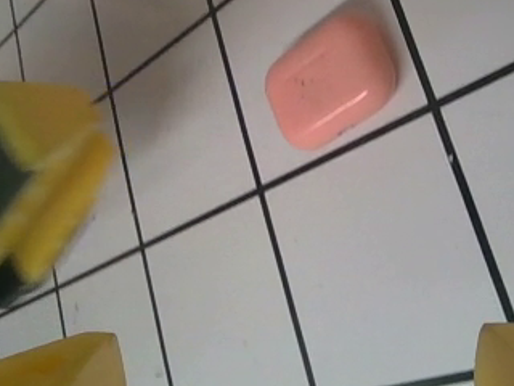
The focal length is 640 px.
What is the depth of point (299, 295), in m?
0.291
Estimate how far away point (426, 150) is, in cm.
25.3
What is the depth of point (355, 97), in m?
0.254
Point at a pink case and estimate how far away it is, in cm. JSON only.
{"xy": [334, 79], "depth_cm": 25.8}
